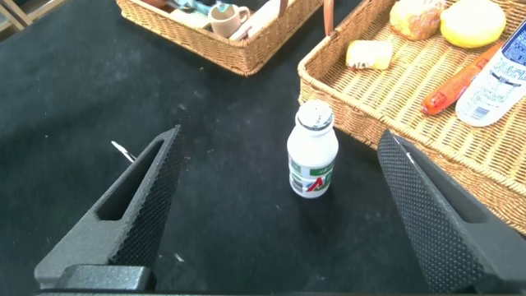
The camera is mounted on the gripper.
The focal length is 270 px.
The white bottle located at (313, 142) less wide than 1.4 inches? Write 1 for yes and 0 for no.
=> 0
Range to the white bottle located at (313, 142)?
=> 24.4 centimeters
